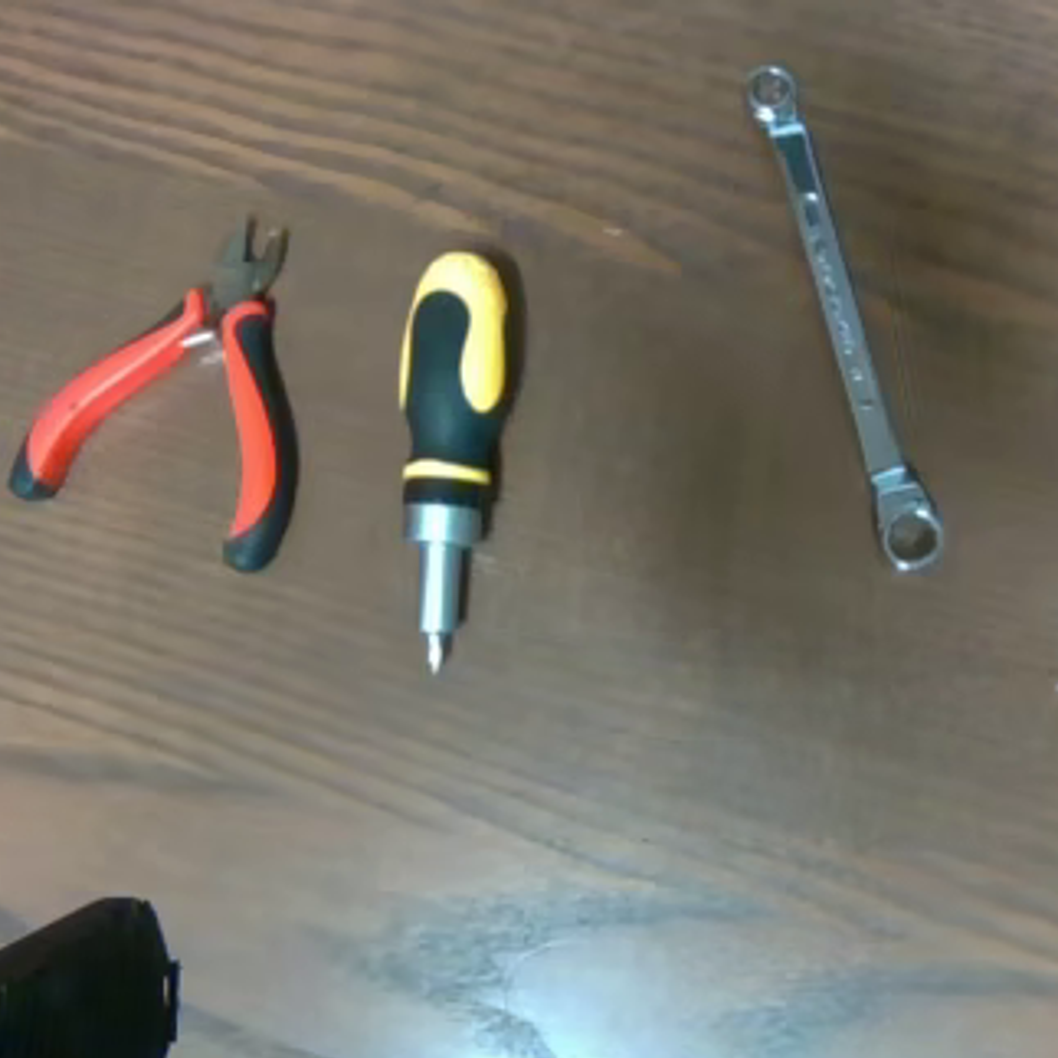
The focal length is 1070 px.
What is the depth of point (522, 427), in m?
0.33
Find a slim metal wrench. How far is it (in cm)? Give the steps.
Position in the image: (912, 529)
Edges: (758, 69), (922, 567)
Size in pixels = √((922 − 758)² + (567 − 69)²) = 524 px
Physical size ≈ 16.7 cm
Depth = focal length × physical size ÷ size in pixels = 1070 × 16.7 ÷ 524 = 34.1 cm
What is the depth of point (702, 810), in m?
0.31
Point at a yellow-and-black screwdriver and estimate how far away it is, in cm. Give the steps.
Position in the image: (453, 378)
Edges: (453, 253), (453, 630)
Size in pixels = 630 − 253 = 377 px
Physical size ≈ 10.8 cm
Depth = focal length × physical size ÷ size in pixels = 1070 × 10.8 ÷ 377 = 30.7 cm
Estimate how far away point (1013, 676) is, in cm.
31.0
